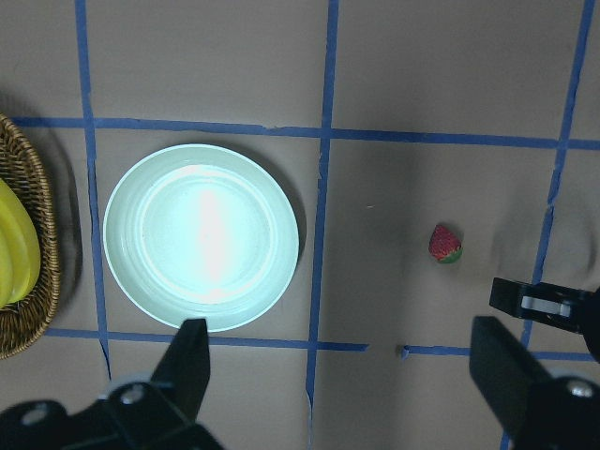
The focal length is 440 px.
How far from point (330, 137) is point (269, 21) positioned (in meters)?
0.123

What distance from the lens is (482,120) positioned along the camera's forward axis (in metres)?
0.434

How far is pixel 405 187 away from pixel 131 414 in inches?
15.45

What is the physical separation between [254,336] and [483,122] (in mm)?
332

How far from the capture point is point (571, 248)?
467mm

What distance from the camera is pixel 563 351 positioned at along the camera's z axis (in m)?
0.496

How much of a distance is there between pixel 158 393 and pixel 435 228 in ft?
1.305

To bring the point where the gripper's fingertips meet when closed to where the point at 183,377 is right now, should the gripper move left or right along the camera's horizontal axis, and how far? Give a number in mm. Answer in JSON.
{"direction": "left", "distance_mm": 44}

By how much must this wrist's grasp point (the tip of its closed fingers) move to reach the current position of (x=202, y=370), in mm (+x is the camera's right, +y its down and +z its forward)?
(-44, 7, -25)

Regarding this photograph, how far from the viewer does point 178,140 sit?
17.37 inches

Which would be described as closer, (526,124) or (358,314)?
(526,124)

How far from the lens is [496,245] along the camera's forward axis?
1.530 feet

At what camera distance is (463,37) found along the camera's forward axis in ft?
1.363

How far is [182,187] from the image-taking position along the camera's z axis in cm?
44.7

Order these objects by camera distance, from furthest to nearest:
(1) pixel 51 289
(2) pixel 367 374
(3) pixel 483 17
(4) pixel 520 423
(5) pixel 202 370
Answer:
(2) pixel 367 374 → (1) pixel 51 289 → (3) pixel 483 17 → (5) pixel 202 370 → (4) pixel 520 423

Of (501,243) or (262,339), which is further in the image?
(262,339)

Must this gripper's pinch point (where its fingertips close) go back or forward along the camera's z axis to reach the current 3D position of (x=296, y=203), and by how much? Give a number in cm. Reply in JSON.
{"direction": "forward", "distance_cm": 29.7}

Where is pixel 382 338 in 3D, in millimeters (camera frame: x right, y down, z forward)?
(84, 131, 495)

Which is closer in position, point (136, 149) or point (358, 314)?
point (136, 149)

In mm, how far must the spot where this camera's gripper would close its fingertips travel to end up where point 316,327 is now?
342

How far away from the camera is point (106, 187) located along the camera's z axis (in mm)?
454

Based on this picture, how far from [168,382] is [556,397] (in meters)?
0.091

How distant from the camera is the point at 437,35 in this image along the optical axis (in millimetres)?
415

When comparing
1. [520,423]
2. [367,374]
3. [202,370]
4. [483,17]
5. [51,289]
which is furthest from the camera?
[367,374]

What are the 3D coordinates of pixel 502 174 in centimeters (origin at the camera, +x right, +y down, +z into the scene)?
(19.9, -4.9, 44.7)

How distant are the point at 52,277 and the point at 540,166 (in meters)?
0.507

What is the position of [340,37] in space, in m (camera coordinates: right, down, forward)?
(0.031, -0.176, 0.416)
